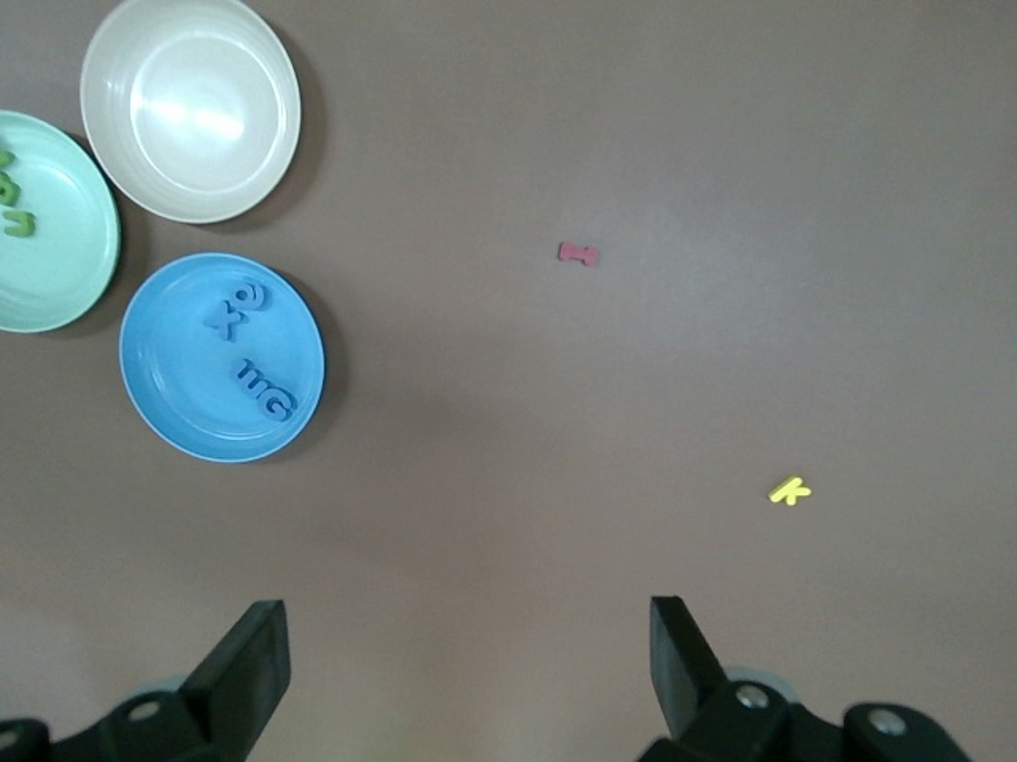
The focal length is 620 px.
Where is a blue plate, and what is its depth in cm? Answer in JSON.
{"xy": [220, 340], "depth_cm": 58.9}
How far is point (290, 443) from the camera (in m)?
0.609
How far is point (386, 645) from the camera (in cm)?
64.0
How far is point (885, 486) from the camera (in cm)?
58.1
